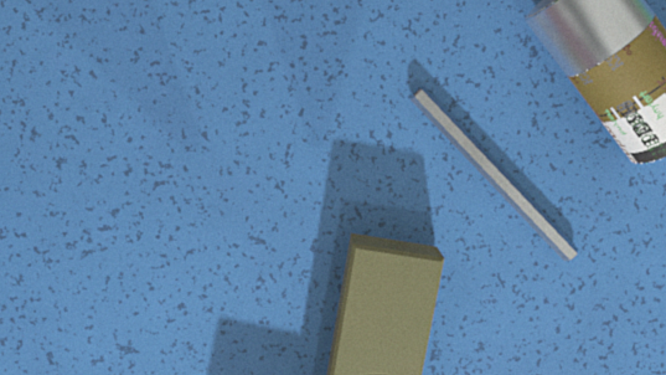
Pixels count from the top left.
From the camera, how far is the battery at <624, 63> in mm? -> About 167 millimetres
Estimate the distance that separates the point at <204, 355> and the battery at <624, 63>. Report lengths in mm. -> About 143 millimetres
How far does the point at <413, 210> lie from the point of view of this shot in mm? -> About 198 millimetres
